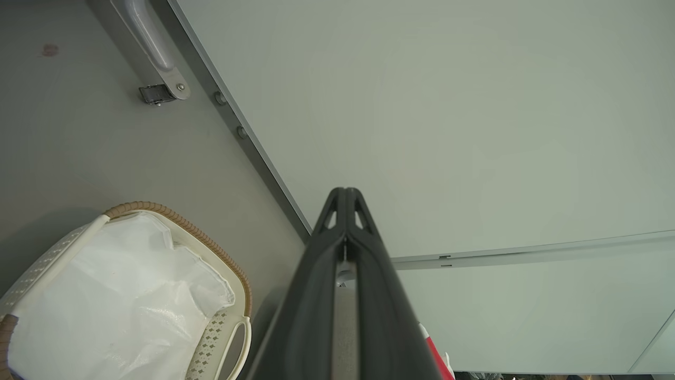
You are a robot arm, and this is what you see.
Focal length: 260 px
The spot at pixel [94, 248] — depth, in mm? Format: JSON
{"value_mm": 320}
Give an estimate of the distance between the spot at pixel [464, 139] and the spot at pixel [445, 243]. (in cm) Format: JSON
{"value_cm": 35}
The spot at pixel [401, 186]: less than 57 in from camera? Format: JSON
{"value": true}
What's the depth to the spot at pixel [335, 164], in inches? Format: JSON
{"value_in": 26}
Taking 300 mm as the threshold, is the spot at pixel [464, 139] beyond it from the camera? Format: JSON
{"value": true}
